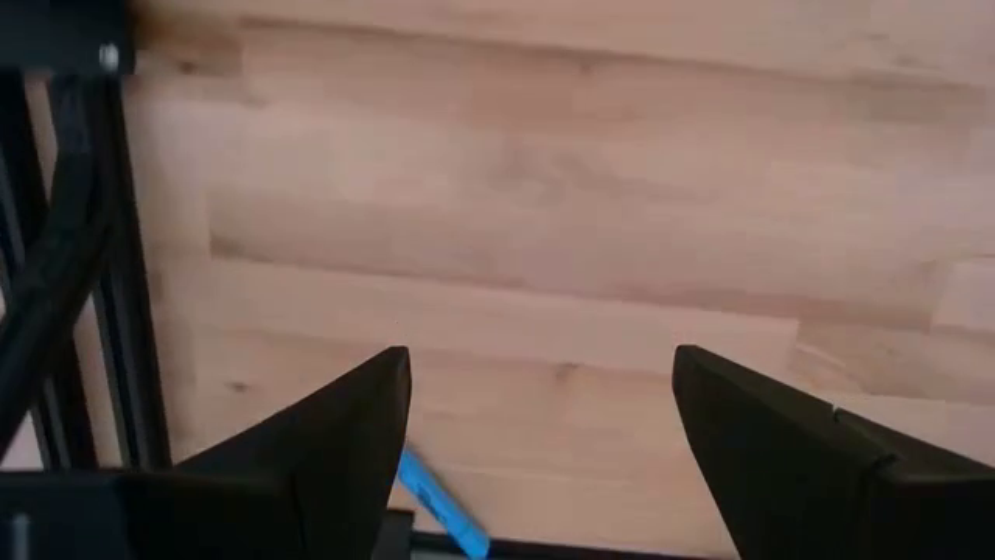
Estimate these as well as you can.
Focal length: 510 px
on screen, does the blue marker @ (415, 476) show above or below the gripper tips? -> Below.
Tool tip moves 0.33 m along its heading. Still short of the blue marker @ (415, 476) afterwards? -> No.
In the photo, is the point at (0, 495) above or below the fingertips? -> Below.
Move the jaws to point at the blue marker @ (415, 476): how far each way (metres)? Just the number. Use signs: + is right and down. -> [-0.072, +0.197]
